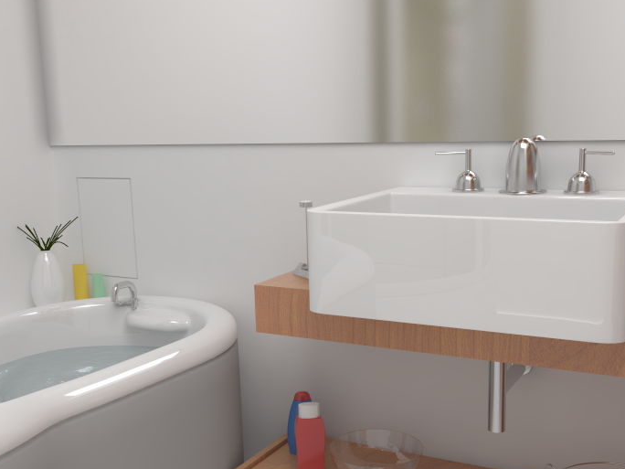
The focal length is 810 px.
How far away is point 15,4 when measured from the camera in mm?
2623

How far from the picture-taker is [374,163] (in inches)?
87.0

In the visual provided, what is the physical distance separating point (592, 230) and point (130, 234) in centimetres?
165

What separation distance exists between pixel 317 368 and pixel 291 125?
715mm

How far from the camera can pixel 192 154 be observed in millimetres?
2498

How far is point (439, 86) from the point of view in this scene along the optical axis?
209 cm

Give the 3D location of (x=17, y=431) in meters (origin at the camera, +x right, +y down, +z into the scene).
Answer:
(-0.54, 0.36, 1.47)

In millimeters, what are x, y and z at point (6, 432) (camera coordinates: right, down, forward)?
(-547, 354, 1427)

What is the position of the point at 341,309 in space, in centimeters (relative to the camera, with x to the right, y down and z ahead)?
(6, 16, 170)

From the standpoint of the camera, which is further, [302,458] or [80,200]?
[80,200]

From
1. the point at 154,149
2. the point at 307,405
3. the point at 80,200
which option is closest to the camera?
the point at 307,405

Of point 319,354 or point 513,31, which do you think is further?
point 319,354

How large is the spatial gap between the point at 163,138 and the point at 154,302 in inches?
20.1

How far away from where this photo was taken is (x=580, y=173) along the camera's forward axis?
1.88m

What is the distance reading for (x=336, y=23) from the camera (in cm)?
220

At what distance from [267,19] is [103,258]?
3.28 ft

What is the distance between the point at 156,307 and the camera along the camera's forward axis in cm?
251

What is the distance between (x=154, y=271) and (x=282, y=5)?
0.94m

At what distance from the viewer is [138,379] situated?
1.86m

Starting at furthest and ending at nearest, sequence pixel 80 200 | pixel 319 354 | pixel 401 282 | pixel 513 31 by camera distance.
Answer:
pixel 80 200 → pixel 319 354 → pixel 513 31 → pixel 401 282

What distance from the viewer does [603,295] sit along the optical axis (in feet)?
4.72

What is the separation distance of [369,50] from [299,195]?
0.45 m

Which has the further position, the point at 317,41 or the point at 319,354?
the point at 319,354
